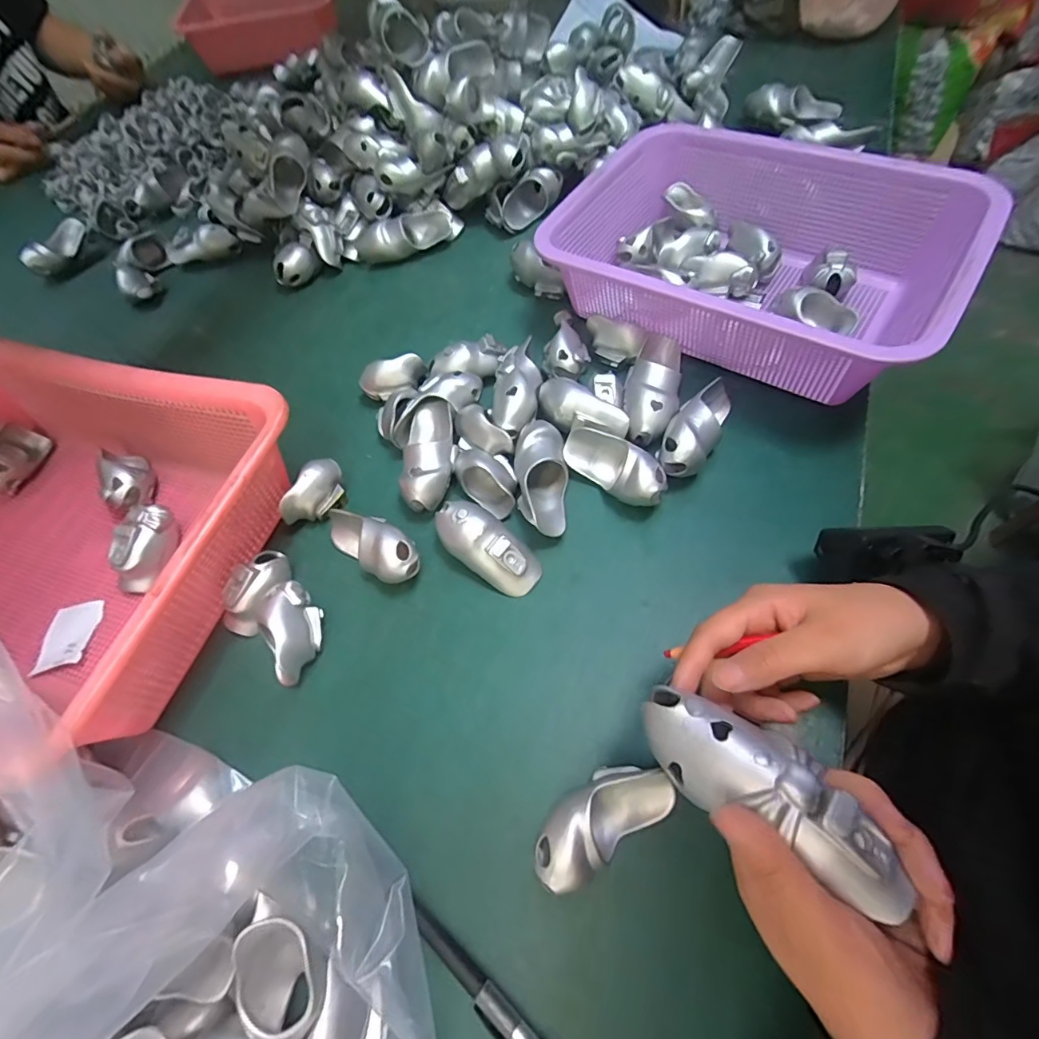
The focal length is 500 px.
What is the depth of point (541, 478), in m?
0.347
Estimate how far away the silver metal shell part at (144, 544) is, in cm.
37.7
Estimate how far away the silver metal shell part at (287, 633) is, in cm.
32.7
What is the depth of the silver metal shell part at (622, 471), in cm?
36.4
